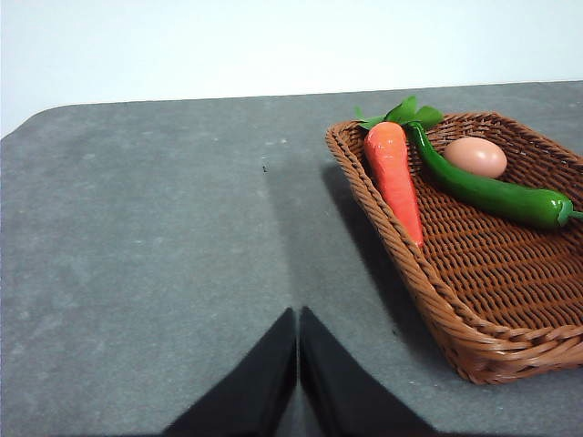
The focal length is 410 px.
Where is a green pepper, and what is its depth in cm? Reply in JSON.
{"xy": [493, 193], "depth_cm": 35.6}
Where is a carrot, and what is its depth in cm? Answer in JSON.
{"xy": [396, 178], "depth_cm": 35.0}
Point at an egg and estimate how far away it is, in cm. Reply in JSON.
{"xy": [474, 156], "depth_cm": 40.0}
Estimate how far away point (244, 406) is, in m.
0.073
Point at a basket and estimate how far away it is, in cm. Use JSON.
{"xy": [474, 263], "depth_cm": 31.4}
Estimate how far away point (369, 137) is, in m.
0.391
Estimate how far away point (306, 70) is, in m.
0.713
